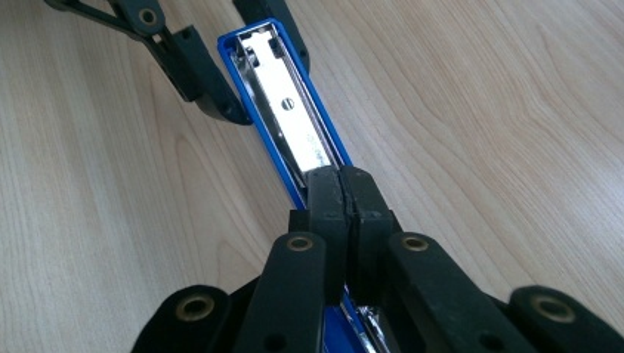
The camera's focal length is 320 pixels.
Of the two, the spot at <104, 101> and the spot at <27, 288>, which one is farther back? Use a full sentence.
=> Comparing the spot at <27, 288> and the spot at <104, 101>, the more distant object is the spot at <104, 101>.
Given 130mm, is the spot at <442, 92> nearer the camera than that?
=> nope
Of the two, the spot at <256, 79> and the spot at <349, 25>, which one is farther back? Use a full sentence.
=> Of the spot at <256, 79> and the spot at <349, 25>, the more remote from the camera is the spot at <349, 25>.
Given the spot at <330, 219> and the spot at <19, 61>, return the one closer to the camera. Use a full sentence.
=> Of the spot at <330, 219> and the spot at <19, 61>, the camera is closer to the spot at <330, 219>.
